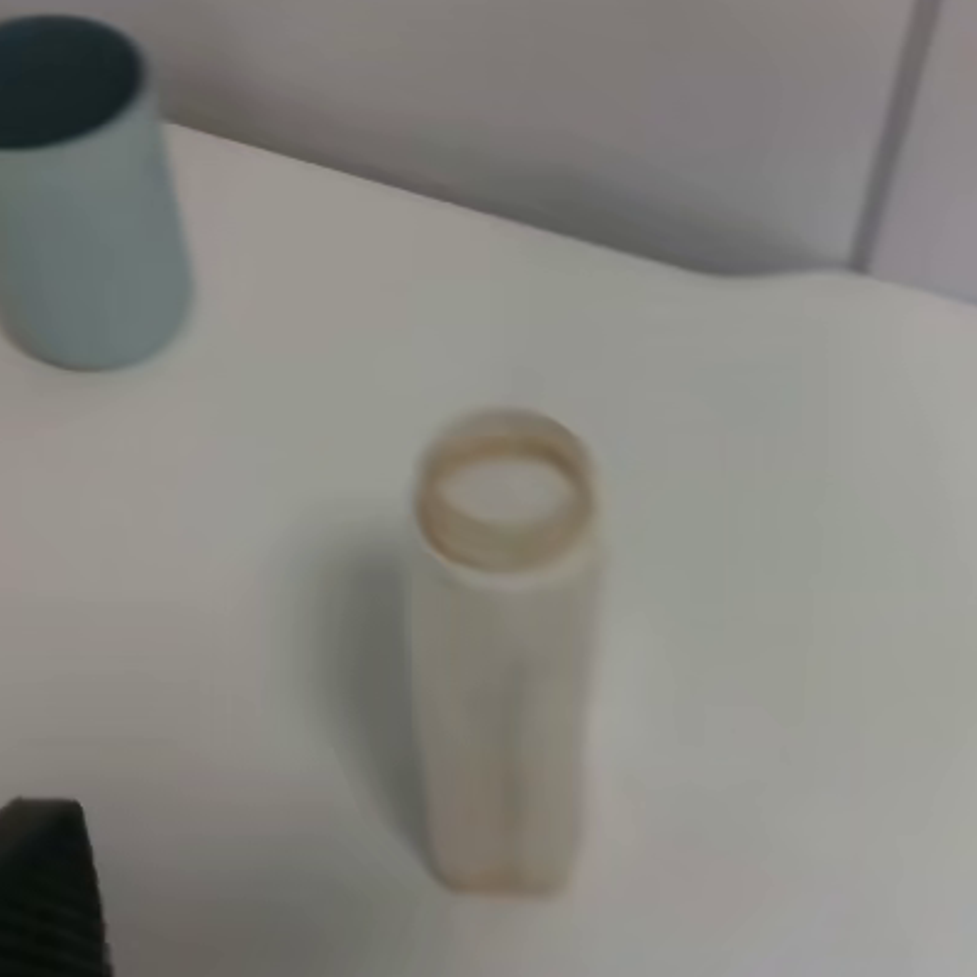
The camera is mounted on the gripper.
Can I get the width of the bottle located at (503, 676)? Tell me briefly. Somewhere near 4.1 centimetres.
